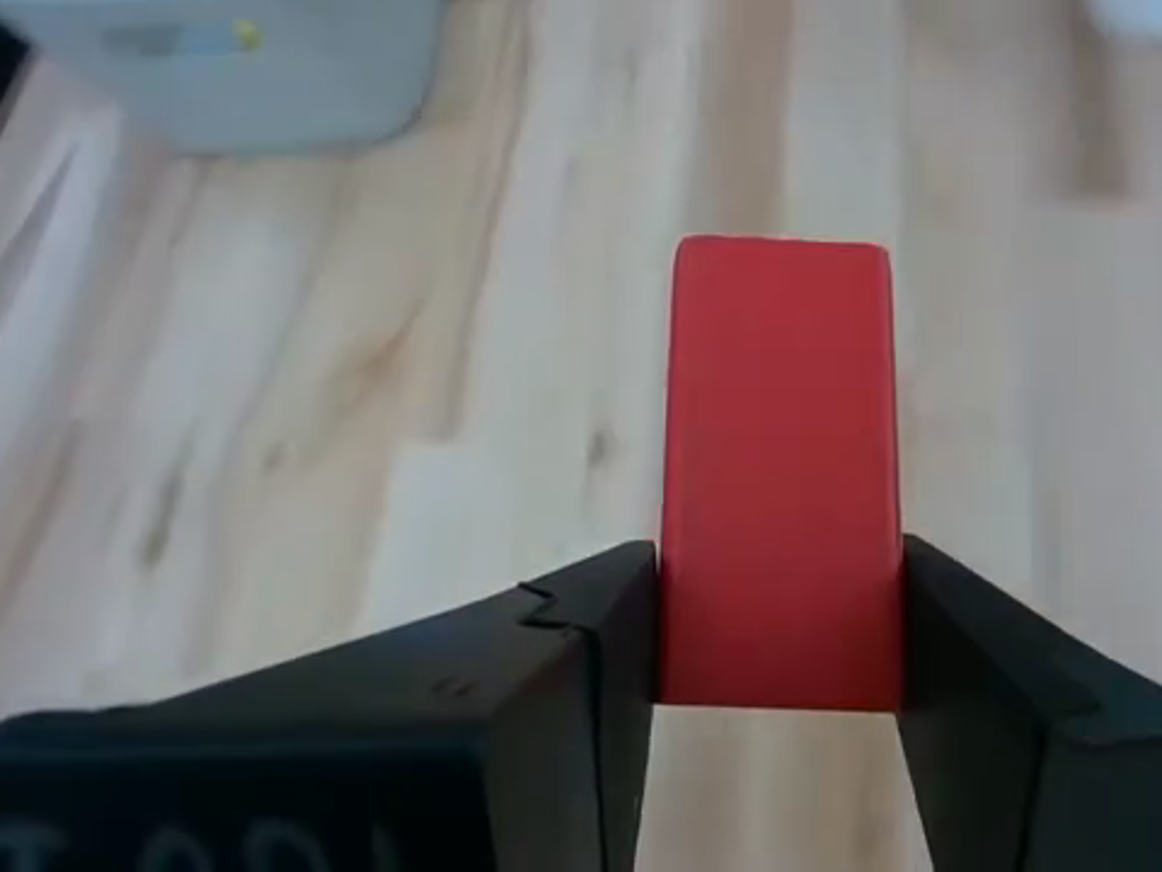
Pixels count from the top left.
> What distance separates the red block at x=783, y=541 from the camera? In millimetres, please. Roughly is fine. Digits only.
101
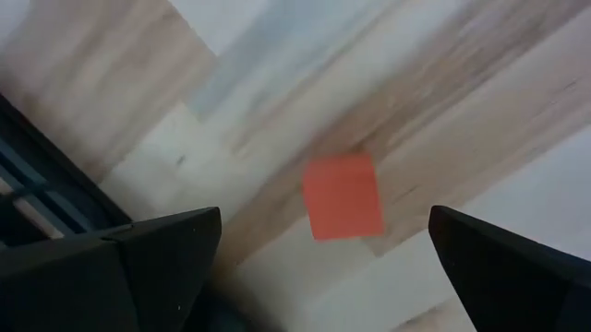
> What distance separates the orange block at x=342, y=198 from the camera? In millimetres, please. Roughly is fine. Digits only.
126
